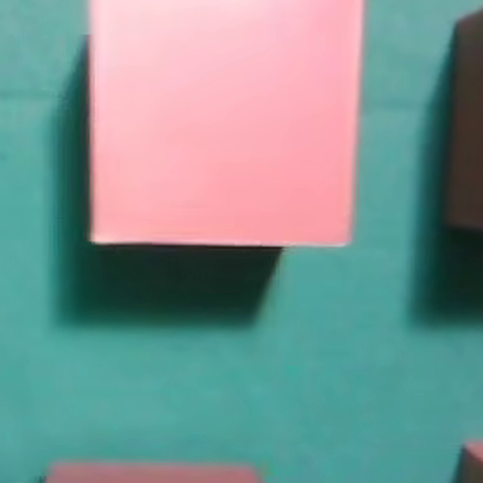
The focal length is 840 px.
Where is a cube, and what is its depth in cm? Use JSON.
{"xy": [226, 62], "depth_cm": 9.9}
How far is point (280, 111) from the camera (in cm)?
10.1
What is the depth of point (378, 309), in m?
0.138
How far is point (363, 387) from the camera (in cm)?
14.1
